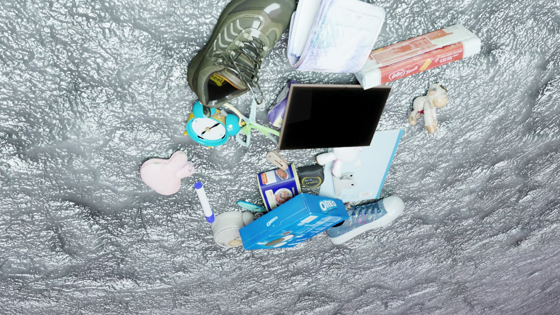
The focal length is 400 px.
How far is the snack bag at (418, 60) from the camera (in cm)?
74.9
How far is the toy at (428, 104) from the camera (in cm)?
87.1
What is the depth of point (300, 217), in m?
0.979
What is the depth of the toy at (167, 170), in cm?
85.3
